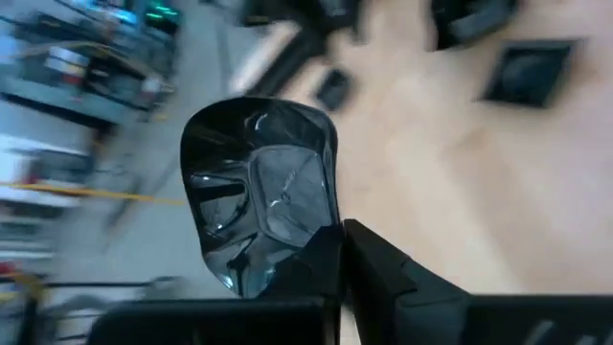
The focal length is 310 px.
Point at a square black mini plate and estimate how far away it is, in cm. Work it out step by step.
Position in the image: (527, 76)
Endpoints: (501, 56), (557, 82)
Apparent span = √((557 − 501)² + (82 − 56)²) = 62 px
Physical span ≈ 5.6 cm
Depth = focal length × physical span ÷ apparent span = 310 × 5.6 ÷ 62 = 28.0 cm
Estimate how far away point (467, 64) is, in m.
0.32
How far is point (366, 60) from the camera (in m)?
0.43
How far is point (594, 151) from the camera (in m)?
0.23
